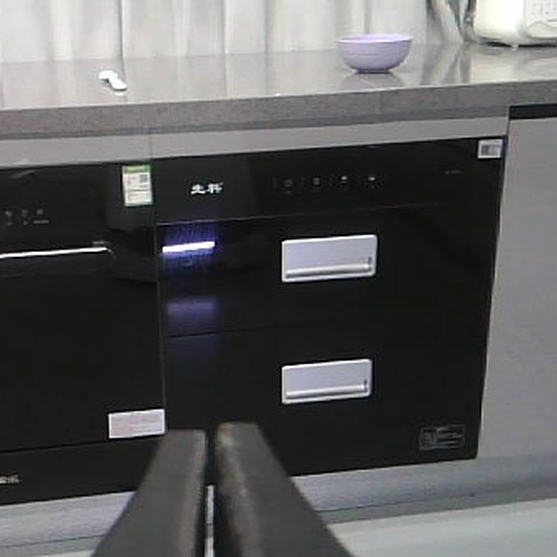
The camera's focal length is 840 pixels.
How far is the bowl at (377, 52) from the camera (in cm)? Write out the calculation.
Physical size ≈ 11.4 cm
Edges: (339, 52), (406, 52)
Apparent size = 406 − 339 = 67 px
Distance from the camera = focal length × physical size / apparent size = 840 × 11.4 / 67 = 142.9 cm
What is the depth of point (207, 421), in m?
1.49
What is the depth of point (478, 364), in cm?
151.1
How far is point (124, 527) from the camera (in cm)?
8.8
